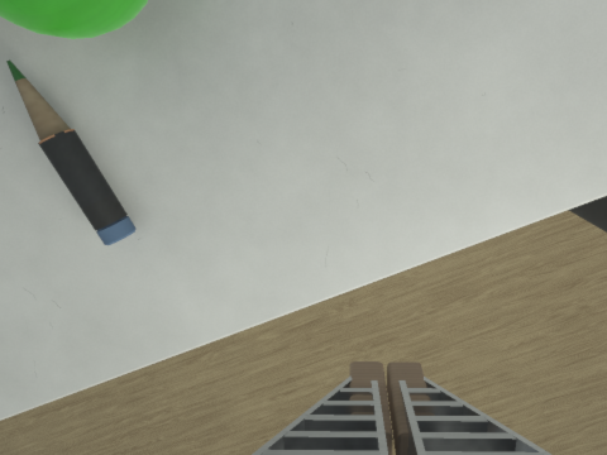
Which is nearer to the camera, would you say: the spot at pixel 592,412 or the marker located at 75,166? The marker located at 75,166
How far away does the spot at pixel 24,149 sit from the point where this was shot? 21.0 centimetres
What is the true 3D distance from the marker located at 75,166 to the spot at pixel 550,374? 126.9 centimetres
